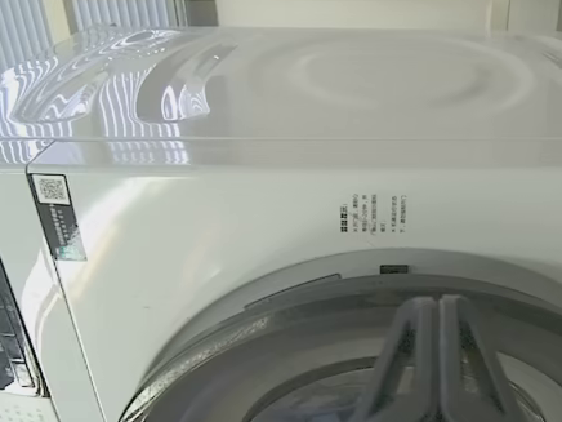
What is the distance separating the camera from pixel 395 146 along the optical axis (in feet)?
1.329

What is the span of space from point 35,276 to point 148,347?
0.284 feet

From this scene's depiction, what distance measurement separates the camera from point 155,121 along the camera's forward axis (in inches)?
18.31

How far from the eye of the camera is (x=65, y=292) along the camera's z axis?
45.9cm

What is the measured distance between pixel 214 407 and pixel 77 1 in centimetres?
89.1

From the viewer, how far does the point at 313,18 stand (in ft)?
3.685

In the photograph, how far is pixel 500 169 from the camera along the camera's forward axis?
1.229 ft

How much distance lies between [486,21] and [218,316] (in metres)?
0.831

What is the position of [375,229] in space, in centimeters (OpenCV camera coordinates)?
(6.0, 1.1, 40.4)

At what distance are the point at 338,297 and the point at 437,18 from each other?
0.835 metres

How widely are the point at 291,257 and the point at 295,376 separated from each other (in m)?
0.088

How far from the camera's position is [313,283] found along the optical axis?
41.5 cm

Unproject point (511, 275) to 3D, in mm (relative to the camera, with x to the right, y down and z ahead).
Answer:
(148, 42, 393)

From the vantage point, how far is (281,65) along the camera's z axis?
550 millimetres

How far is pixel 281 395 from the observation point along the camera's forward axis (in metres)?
0.462

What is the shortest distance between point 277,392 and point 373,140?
7.51 inches

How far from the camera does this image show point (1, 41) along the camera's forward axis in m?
1.230

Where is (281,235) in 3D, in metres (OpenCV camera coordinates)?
(0.001, 0.015, 0.413)
